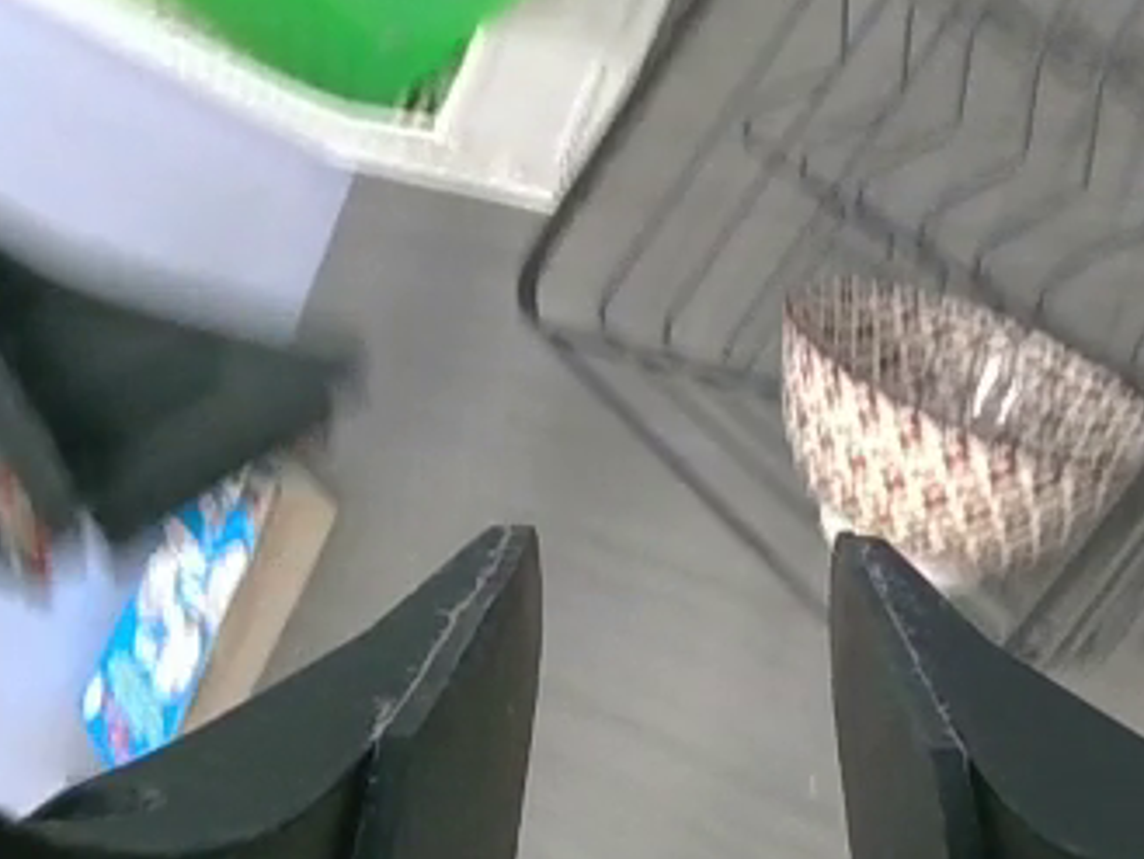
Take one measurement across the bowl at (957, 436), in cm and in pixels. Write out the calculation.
Actual span ≈ 9.5 cm
Edges: (782, 360), (1100, 509)
Span in pixels = sqrt((1100 - 782)^2 + (509 - 360)^2) = 351 px
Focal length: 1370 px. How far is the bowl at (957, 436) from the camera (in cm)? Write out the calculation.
Distance = focal length * actual span / span in pixels = 1370 * 9.5 / 351 = 37.1 cm
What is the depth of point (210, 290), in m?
0.823
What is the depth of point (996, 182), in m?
0.513
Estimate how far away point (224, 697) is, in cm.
72.4
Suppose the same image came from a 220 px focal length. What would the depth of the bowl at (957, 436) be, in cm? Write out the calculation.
Distance = focal length * actual span / span in pixels = 220 * 9.5 / 351 = 6.0 cm
